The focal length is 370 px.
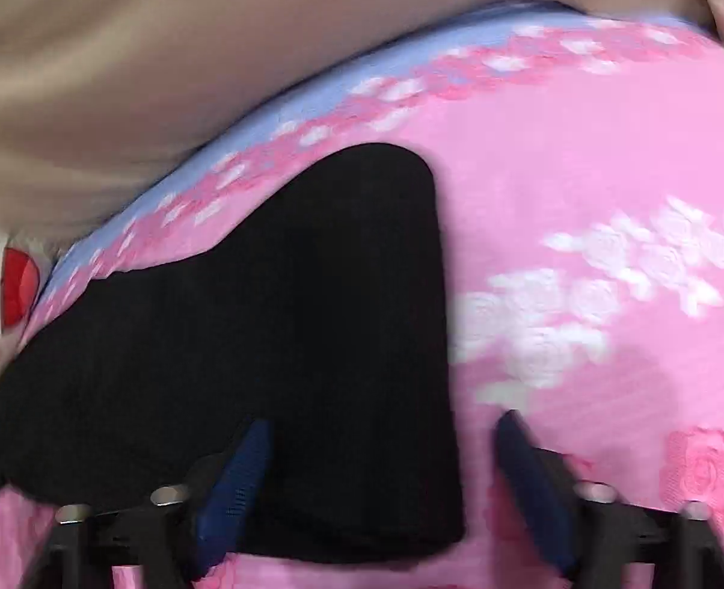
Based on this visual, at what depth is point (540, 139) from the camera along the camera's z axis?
20.2 centimetres

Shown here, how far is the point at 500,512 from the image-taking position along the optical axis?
105 millimetres

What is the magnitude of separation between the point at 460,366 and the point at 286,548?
0.104m

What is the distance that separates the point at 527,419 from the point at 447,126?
210 mm

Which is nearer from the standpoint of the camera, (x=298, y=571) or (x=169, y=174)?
(x=298, y=571)

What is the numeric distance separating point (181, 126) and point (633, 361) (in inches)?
19.37

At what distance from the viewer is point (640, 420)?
98 millimetres

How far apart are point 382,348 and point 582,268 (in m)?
0.094

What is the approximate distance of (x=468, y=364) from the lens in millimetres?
142

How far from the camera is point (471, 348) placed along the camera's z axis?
14.6 cm

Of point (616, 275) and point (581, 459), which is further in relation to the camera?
point (616, 275)

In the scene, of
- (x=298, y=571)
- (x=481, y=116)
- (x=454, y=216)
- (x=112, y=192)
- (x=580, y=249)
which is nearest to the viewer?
(x=298, y=571)

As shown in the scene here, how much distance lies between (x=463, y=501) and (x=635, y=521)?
0.067 m

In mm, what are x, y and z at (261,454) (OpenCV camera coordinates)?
(-35, 54, 116)

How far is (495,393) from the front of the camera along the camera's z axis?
0.131 metres

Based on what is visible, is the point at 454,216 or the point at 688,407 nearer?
the point at 688,407

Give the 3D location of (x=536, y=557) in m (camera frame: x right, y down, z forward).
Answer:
(0.057, 0.086, 0.090)

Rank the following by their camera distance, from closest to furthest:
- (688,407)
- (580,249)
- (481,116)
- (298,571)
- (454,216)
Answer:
(688,407)
(298,571)
(580,249)
(454,216)
(481,116)

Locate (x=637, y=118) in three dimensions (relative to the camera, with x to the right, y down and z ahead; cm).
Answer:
(18.1, -12.4, 17.9)

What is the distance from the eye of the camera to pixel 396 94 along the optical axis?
0.308m

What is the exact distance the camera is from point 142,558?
1.98 inches

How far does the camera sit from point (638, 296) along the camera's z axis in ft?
0.402

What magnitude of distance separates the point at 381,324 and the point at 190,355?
115mm
